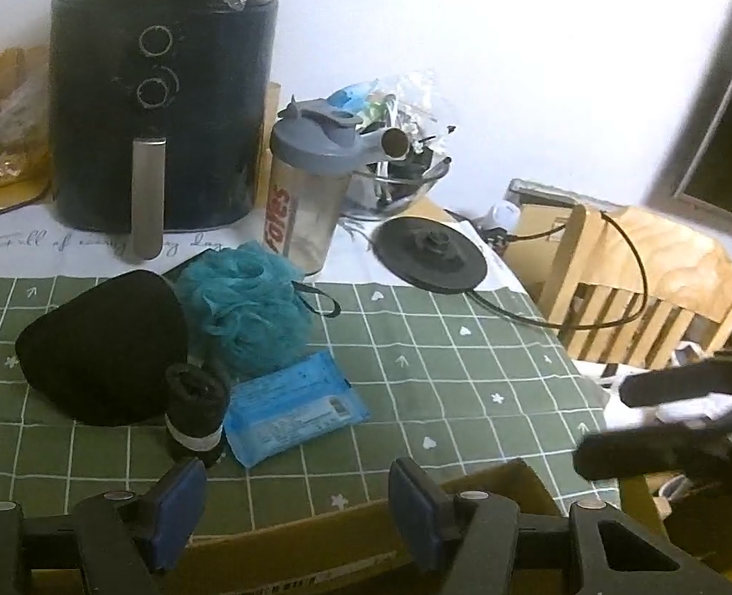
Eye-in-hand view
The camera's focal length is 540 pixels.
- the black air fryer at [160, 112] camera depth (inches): 18
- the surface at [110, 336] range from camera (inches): 13
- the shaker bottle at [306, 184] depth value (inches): 19
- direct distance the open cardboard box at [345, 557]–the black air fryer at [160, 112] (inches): 17
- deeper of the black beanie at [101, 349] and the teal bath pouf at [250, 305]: teal bath pouf
